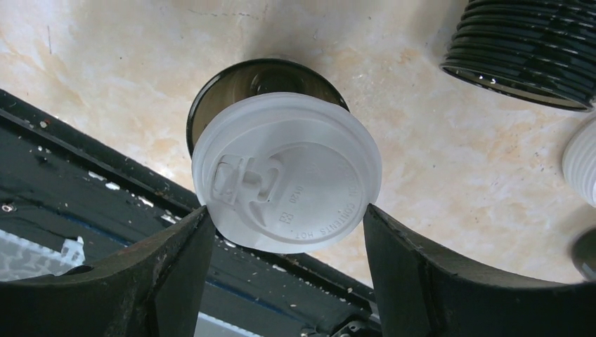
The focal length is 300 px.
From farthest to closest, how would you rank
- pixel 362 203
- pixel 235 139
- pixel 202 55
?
pixel 202 55 > pixel 362 203 > pixel 235 139

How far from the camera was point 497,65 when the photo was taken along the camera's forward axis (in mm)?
166

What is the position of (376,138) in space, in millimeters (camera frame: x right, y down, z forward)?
(68, -28, 264)

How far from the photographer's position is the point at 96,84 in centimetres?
23.6

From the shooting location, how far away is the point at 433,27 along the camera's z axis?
8.66 inches

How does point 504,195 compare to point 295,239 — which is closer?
point 295,239

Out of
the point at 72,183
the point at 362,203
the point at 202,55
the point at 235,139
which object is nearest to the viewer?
the point at 235,139

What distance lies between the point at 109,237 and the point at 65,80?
0.157 m

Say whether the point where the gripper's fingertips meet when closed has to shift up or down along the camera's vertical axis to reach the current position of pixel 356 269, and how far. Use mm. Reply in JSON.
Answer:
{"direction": "down", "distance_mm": 93}

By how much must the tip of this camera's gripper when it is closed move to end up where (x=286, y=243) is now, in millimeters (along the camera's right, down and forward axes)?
(-2, 17, 6)

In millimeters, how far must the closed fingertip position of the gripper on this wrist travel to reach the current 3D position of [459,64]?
135

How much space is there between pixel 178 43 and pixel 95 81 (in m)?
0.075

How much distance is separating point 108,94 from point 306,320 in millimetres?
332

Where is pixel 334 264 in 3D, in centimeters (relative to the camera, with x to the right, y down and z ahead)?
(4.0, 10.5, 34.1)

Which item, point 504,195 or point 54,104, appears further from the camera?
point 504,195

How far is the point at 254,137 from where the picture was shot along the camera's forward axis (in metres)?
0.122

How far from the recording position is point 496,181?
28.9cm

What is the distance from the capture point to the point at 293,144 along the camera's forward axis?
0.415 feet

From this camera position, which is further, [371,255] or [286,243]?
[286,243]

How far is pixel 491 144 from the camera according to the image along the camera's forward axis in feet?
0.883

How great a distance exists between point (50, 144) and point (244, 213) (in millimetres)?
229

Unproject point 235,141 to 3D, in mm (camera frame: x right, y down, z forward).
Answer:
(-25, -12, 121)

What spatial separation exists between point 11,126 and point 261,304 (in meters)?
0.302

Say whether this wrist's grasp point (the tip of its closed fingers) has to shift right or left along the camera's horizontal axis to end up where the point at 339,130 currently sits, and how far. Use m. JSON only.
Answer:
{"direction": "right", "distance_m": 0.021}

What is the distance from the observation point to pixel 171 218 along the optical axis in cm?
30.2

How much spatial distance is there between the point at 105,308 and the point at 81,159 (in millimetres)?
264

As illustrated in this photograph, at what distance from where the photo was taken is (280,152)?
0.128 m
